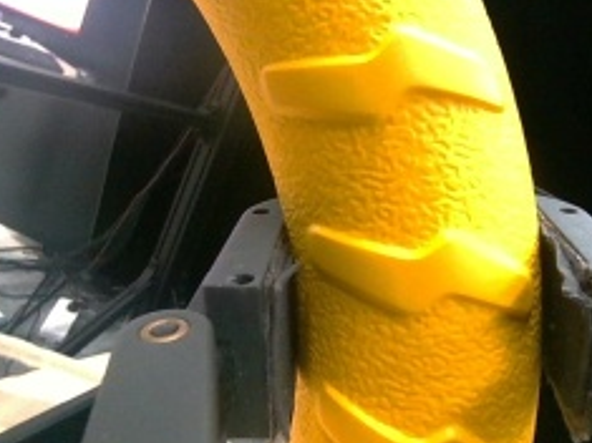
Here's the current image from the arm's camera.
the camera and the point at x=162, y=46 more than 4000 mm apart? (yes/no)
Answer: no
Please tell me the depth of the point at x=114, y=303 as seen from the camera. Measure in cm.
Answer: about 169.6 cm
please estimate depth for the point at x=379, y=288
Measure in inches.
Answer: about 3.1 in
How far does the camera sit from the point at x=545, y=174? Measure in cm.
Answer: about 109.2 cm
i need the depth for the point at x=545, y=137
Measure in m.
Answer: about 1.089 m
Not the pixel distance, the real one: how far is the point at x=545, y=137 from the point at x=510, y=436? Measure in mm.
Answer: about 1139 mm
